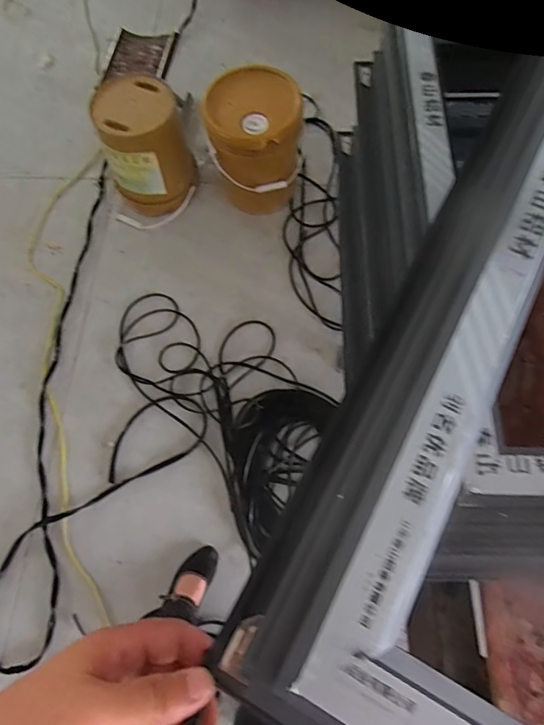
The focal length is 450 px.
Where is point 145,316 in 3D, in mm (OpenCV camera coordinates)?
(-430, -156, 1524)

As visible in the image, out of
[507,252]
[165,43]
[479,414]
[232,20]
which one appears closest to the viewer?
[479,414]

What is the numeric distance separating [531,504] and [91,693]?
0.884ft

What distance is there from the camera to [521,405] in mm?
629

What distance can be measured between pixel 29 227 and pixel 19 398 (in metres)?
0.652

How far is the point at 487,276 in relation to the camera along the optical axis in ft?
0.832

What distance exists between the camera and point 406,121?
0.414 metres

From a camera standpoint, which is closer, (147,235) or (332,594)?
(332,594)

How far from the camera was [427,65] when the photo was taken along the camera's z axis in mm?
424

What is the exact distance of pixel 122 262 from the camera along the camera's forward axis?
1583 millimetres

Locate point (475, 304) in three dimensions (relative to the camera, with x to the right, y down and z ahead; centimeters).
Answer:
(11.2, -3.2, 24.8)

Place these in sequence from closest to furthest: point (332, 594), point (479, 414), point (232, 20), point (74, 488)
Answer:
point (332, 594) → point (479, 414) → point (74, 488) → point (232, 20)

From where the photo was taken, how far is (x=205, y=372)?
1.454 metres

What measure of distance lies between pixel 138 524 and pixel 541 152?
1.297 meters

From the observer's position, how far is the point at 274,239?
162.2cm

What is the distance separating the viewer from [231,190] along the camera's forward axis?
1678 millimetres

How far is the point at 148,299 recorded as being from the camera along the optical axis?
5.067 feet

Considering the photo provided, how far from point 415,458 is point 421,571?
1.99 inches

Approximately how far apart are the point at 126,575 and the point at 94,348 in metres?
0.698

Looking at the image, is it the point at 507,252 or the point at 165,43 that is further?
the point at 165,43

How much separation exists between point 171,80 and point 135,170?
0.844 meters

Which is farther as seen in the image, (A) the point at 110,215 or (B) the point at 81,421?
(A) the point at 110,215

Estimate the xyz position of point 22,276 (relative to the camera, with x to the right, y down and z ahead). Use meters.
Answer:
(-0.896, -0.309, 1.610)
